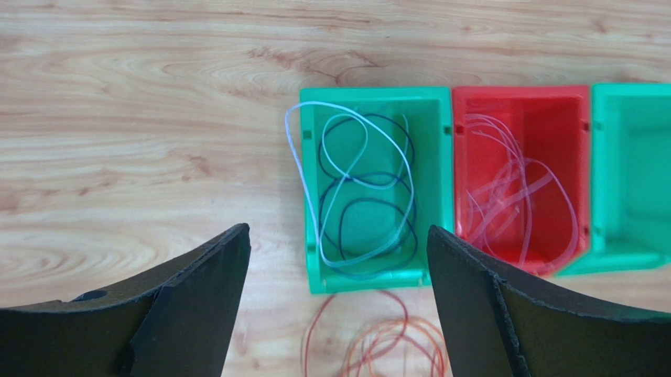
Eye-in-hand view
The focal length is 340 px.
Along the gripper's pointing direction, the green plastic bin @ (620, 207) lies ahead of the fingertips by 14.6 centimeters.
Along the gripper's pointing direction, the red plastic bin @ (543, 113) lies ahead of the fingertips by 18.6 centimeters.
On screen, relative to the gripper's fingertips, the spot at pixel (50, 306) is lower.
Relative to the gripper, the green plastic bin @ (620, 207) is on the right.
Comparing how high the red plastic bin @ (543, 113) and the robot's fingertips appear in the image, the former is higher.
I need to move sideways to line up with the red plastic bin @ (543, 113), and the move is 19.4 centimeters to the right.
